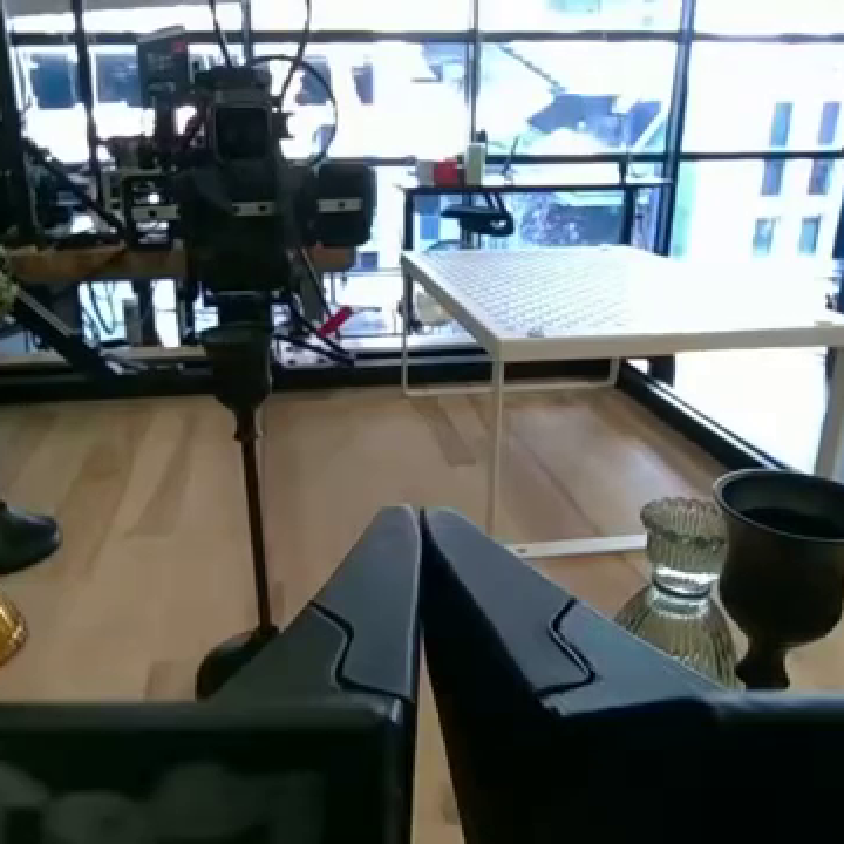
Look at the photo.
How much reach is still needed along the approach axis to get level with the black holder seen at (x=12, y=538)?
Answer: 309 millimetres
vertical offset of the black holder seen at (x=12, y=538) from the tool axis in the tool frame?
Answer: Down by 174 millimetres
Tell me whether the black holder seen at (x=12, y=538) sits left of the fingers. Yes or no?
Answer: Yes
